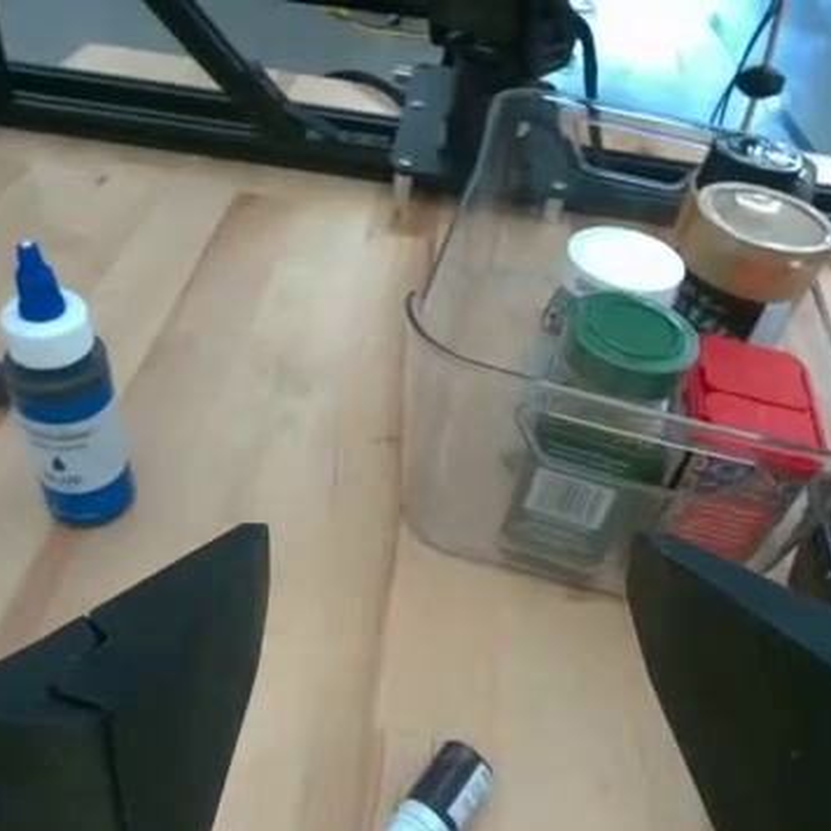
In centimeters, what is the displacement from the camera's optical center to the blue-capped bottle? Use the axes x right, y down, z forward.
(-11.2, -1.6, 25.3)
